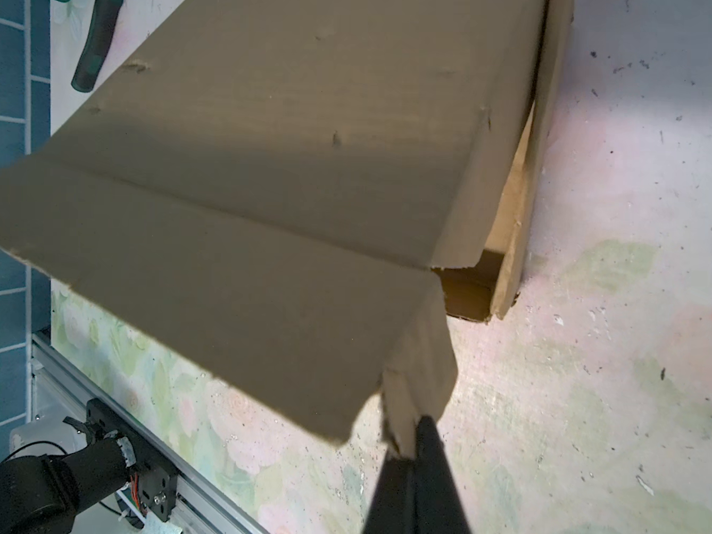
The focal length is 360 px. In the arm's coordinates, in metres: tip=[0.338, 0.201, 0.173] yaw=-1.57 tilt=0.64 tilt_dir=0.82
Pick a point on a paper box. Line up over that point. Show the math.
Paper box: pixel (278, 117)
Where the gripper would land: (523, 301)
Offset right in the picture ≈ -0.082 m
Offset up in the picture ≈ 0.093 m
Picture right, in the arm's axes = (cos(yaw), sin(yaw)) = (cos(-1.57), sin(-1.57)) = (0.001, -1.000)
Picture up, in the arm's axes = (-sin(yaw), cos(yaw)) = (1.000, 0.001)
Move = offset right × picture right + offset up × picture up = -0.082 × (0.001, -1.000) + 0.093 × (1.000, 0.001) = (0.093, 0.082) m
New position = tip + move = (0.338, 0.201) + (0.093, 0.082) = (0.431, 0.283) m
Distance to move = √(0.093² + 0.082²) = 0.124 m
Lined up to begin with (within 0.02 m)? 0.124 ≥ 0.02, so no
